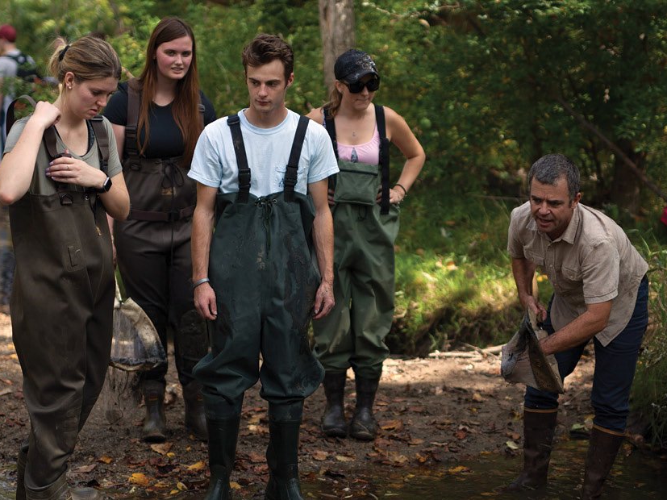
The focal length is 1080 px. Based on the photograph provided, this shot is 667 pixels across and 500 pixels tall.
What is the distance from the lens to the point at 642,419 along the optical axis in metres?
6.00

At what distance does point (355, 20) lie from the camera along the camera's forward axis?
9.30m

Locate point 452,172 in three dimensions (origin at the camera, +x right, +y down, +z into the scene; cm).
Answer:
(105, -68, 953)

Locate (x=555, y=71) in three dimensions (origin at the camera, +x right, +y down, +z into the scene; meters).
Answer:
(1.90, -1.53, 9.31)

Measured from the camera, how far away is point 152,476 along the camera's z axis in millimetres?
5027

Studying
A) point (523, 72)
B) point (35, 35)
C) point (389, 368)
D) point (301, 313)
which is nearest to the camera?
point (301, 313)

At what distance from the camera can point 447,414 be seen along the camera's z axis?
625cm

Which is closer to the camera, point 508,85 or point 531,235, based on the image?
point 531,235

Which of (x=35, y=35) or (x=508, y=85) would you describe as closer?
(x=508, y=85)

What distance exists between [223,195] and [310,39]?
21.5 ft

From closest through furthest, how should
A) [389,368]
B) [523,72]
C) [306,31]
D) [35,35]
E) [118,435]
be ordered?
[118,435], [389,368], [523,72], [306,31], [35,35]

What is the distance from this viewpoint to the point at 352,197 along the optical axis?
551 centimetres

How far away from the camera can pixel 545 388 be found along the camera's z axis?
482cm

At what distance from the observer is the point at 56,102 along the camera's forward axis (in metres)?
4.17

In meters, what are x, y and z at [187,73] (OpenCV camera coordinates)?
(-0.69, -0.83, 5.08)

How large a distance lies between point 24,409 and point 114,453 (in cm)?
90

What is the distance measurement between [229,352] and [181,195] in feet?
3.32

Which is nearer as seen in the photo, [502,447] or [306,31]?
[502,447]

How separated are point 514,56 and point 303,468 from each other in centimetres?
519

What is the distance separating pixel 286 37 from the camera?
1086cm

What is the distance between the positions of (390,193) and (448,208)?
151 inches

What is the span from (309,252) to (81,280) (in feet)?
3.33

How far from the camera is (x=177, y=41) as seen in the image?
496cm
